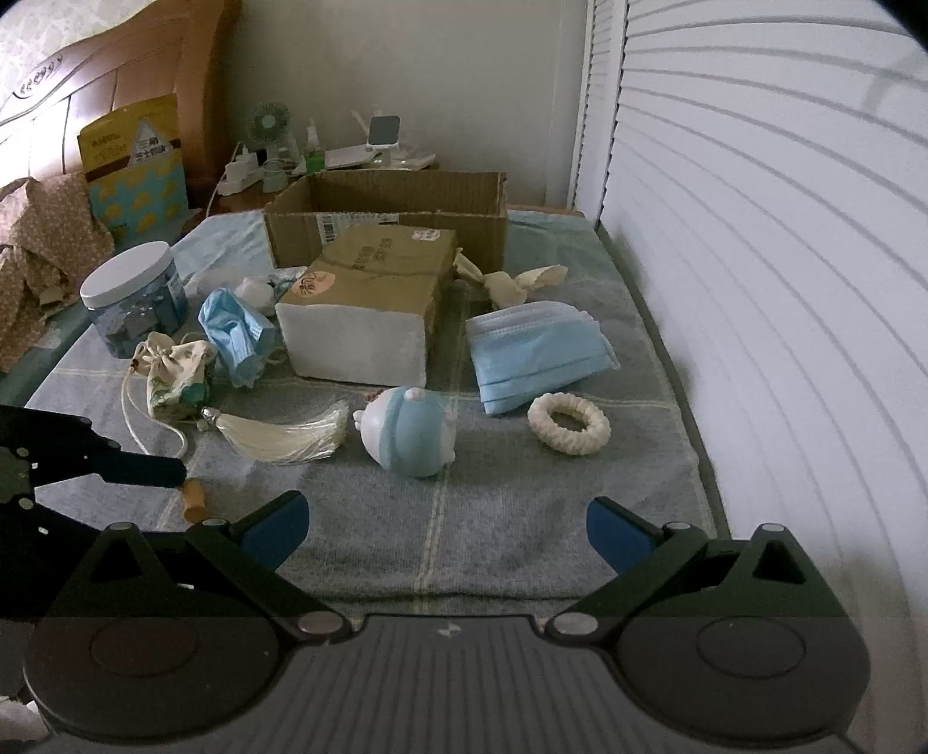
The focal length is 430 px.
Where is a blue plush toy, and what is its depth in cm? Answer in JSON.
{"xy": [409, 432], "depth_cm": 20.0}
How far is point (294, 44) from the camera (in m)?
0.734
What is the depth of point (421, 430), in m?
0.200
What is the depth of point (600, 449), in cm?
23.8
